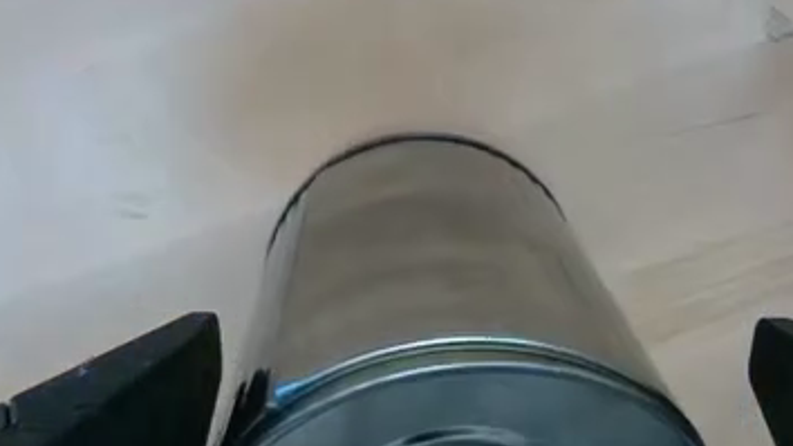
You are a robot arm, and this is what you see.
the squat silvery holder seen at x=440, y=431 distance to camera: 4 inches
